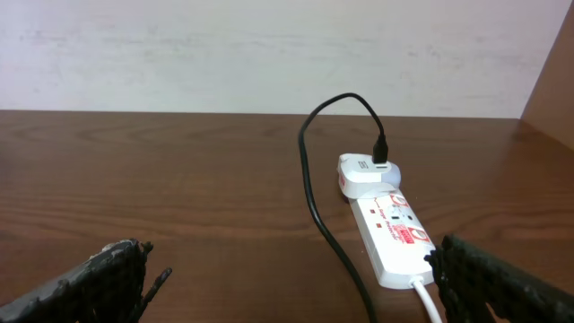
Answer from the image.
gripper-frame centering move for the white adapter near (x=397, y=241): Right by 0.110 m and down by 0.119 m
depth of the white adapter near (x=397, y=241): 0.283 m
